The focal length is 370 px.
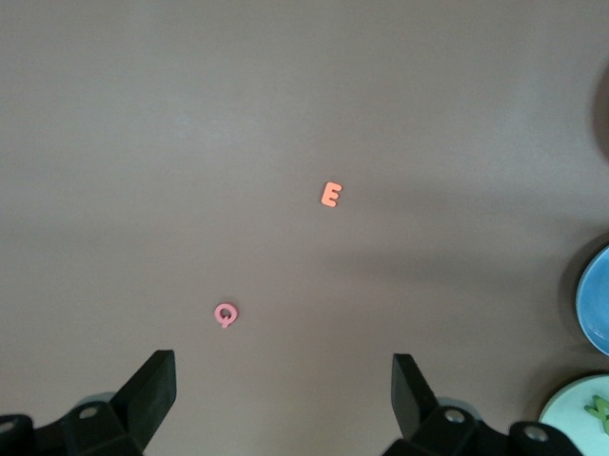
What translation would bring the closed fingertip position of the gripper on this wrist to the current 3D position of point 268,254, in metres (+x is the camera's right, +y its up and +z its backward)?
(-0.046, 0.030, -0.372)

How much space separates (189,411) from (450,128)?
1.916ft

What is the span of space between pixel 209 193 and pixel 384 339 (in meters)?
0.337

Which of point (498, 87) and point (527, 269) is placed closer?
point (498, 87)

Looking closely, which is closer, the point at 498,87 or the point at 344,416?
the point at 498,87

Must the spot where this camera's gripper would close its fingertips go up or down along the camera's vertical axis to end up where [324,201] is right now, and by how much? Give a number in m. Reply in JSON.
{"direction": "up", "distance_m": 0.104}

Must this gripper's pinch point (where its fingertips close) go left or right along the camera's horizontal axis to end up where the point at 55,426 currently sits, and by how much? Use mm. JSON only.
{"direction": "left", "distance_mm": 64}

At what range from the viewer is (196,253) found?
21.28 inches

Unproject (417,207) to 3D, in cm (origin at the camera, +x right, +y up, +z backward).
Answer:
(15.4, 3.4, -51.7)

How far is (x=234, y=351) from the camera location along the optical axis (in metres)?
0.568

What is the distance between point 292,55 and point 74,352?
55.8 centimetres

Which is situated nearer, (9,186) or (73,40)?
(73,40)

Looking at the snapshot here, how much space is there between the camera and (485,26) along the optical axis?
0.470 meters

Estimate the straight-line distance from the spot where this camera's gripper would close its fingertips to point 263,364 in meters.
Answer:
0.435

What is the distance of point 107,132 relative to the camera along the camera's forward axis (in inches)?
20.14

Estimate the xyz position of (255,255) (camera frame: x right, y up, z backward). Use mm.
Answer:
(-76, -34, -538)

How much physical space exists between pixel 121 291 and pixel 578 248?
67.1 cm

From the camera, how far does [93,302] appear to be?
56.1 cm

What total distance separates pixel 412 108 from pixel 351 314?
0.998ft

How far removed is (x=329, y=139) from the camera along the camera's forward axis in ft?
1.651

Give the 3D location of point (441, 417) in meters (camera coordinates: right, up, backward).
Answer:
(0.038, -0.053, -0.105)

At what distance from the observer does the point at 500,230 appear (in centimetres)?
51.9

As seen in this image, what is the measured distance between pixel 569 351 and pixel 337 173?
44.1cm

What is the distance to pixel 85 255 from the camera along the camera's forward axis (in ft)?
1.794

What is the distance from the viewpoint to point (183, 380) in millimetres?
581

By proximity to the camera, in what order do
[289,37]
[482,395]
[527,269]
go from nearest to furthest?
[289,37] → [527,269] → [482,395]

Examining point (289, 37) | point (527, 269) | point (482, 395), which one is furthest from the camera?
point (482, 395)
